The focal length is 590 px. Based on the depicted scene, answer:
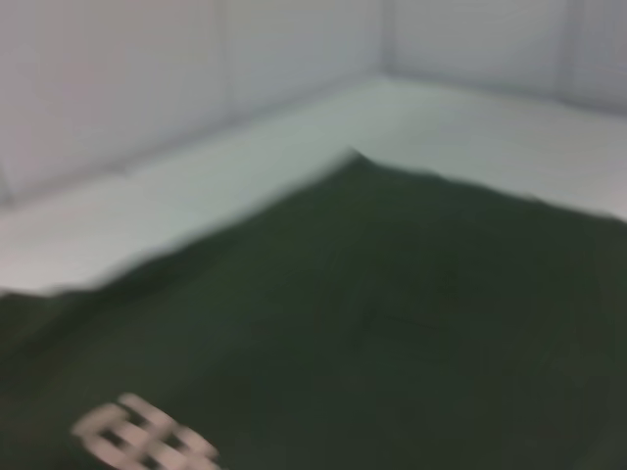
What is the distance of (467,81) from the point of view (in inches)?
42.71

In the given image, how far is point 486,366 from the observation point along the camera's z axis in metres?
0.460

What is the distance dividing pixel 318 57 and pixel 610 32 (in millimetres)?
501

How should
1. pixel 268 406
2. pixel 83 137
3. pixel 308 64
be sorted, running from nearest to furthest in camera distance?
pixel 268 406 → pixel 83 137 → pixel 308 64

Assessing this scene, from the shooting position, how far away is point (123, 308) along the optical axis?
0.565 meters

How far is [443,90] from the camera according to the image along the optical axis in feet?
3.497

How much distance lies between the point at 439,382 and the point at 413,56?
0.842m

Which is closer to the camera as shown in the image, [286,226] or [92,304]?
[92,304]

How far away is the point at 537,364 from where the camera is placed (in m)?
0.458

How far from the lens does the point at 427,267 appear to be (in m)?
0.585

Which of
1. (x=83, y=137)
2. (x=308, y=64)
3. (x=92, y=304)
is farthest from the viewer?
(x=308, y=64)

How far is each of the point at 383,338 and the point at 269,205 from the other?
290 mm

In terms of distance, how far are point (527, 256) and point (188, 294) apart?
33.4 centimetres

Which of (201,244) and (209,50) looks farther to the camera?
(209,50)

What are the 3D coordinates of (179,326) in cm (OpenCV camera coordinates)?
(-12.6, 8.1, 53.7)

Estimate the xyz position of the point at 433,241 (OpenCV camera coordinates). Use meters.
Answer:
(0.121, 0.004, 0.626)

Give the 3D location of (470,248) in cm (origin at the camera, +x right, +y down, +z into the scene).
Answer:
(15.5, 1.1, 60.8)

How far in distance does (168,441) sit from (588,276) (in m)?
0.391

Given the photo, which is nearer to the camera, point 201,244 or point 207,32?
point 201,244

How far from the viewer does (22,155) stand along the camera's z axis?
82.2 centimetres

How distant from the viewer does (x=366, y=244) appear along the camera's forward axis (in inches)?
24.88

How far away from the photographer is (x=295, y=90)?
112.7cm

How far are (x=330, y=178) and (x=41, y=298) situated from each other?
37.6cm
